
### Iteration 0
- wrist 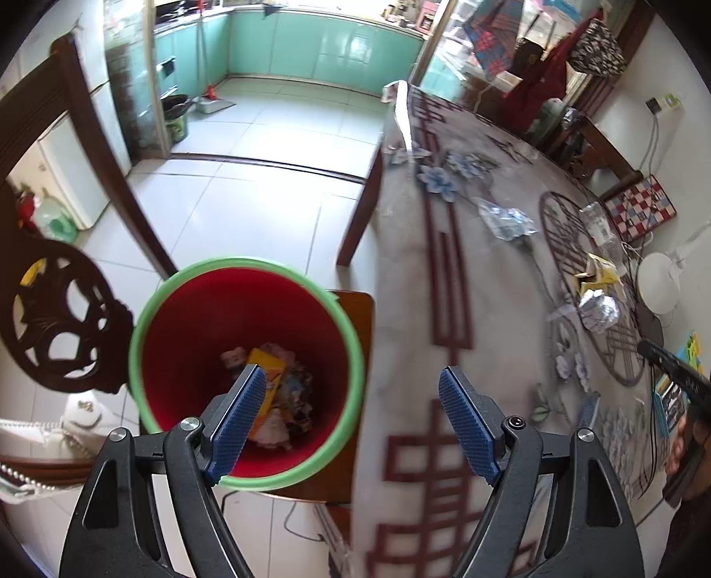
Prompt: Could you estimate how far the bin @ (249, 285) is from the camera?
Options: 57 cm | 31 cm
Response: 31 cm

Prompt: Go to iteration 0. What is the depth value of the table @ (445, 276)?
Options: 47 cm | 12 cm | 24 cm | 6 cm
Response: 24 cm


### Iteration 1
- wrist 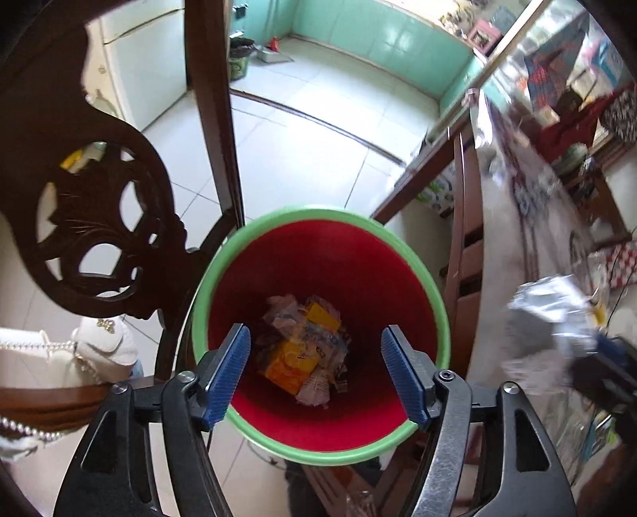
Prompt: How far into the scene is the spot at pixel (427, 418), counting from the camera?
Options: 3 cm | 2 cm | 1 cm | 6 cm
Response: 6 cm

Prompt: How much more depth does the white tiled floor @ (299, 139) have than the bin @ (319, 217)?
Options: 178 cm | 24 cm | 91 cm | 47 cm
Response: 91 cm

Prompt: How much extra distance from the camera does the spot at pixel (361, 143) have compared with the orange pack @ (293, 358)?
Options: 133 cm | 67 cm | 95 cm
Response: 95 cm

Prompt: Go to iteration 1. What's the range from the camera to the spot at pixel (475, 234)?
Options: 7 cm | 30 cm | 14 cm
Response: 30 cm


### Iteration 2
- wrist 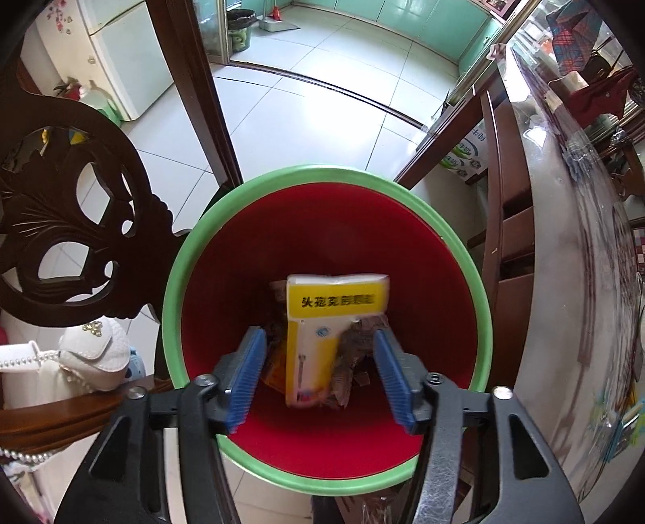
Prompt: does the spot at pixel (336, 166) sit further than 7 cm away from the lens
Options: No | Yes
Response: Yes

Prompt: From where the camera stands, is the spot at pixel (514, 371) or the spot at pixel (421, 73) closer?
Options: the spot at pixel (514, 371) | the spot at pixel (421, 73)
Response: the spot at pixel (514, 371)

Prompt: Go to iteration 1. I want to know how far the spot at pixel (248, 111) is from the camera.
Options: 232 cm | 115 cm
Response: 115 cm

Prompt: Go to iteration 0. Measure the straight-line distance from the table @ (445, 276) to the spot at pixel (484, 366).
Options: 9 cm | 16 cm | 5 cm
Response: 9 cm

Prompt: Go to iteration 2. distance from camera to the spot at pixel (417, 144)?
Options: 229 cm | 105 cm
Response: 105 cm

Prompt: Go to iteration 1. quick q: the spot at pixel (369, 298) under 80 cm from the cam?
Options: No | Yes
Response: Yes

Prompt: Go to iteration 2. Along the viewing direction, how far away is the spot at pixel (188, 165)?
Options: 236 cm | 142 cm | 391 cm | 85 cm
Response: 85 cm

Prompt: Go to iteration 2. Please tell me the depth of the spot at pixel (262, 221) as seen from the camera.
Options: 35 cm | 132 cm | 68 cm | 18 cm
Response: 18 cm

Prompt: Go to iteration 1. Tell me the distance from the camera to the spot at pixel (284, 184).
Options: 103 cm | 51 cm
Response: 103 cm

